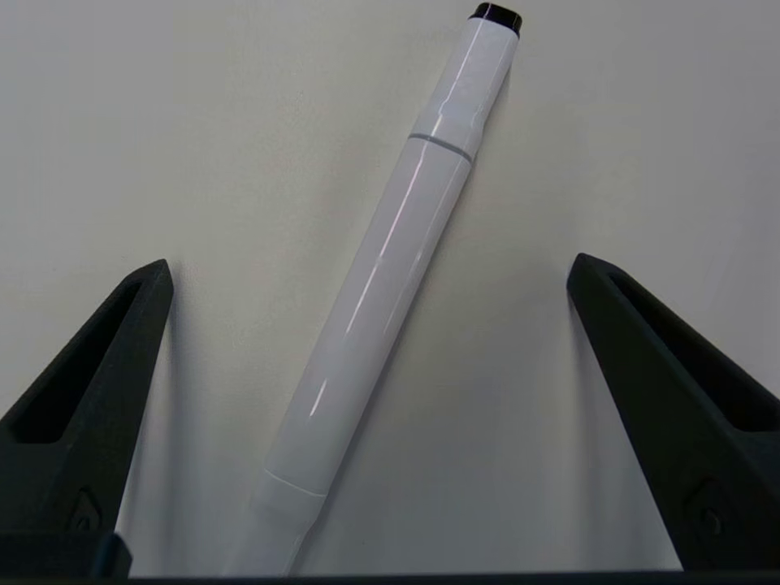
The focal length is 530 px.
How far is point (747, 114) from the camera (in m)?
0.128
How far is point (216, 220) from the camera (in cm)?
13.3
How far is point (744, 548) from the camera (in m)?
0.070
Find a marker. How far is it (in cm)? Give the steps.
Location: (428, 177)
Edges: (343, 281), (407, 310)
Size in the image = √((407 − 343)² + (310 − 281)²) = 70 px
Actual size ≈ 1.6 cm
Distance from the camera = focal length × actual size / size in the image = 530 × 1.6 / 70 = 12.1 cm
